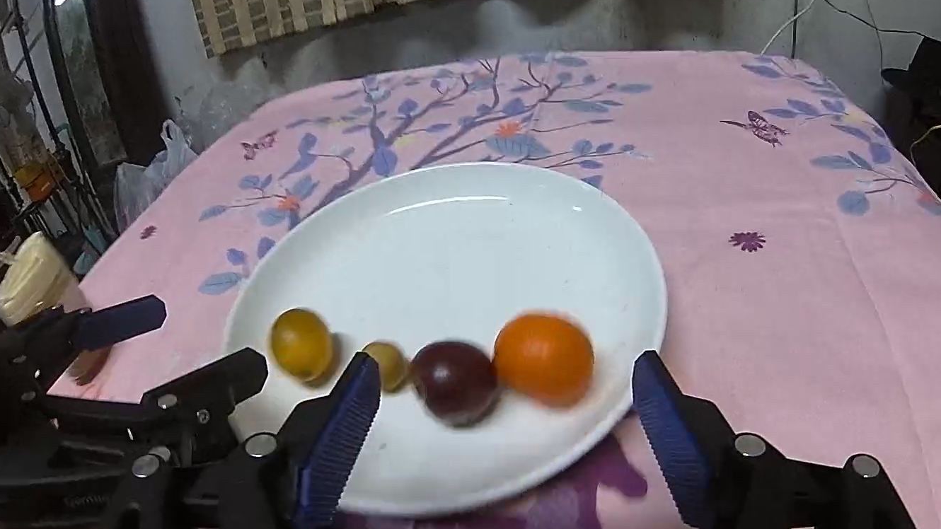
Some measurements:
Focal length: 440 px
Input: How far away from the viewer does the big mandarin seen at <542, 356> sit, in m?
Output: 0.178m.
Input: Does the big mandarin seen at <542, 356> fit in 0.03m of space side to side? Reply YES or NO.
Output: NO.
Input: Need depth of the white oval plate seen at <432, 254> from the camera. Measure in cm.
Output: 29.2cm.
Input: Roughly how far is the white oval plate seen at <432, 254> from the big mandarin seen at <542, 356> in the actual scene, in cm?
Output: 13.7cm.
